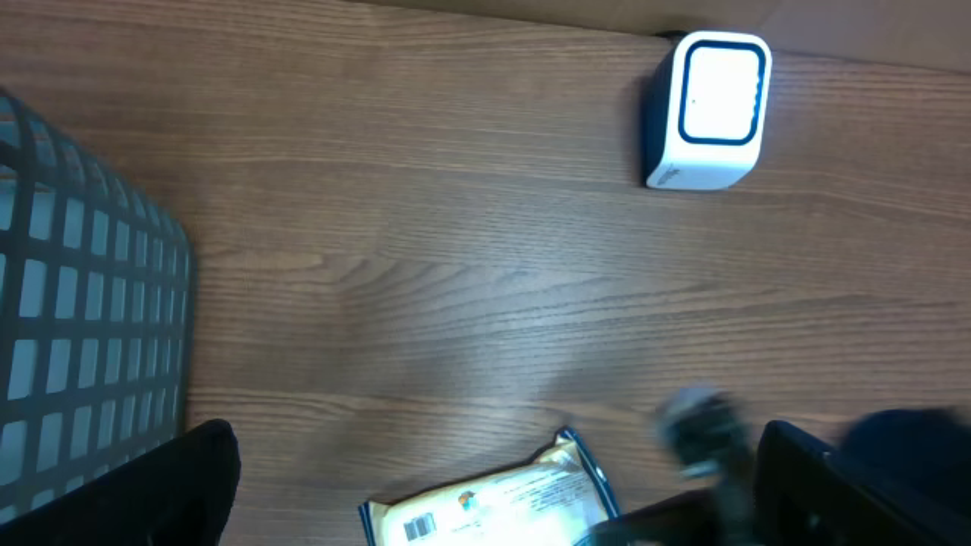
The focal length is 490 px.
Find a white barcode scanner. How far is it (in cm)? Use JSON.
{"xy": [706, 96], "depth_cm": 41.7}
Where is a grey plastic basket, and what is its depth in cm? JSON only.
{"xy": [96, 251], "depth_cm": 26.9}
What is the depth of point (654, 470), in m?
0.45
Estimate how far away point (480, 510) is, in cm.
39.6
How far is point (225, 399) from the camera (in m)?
0.42
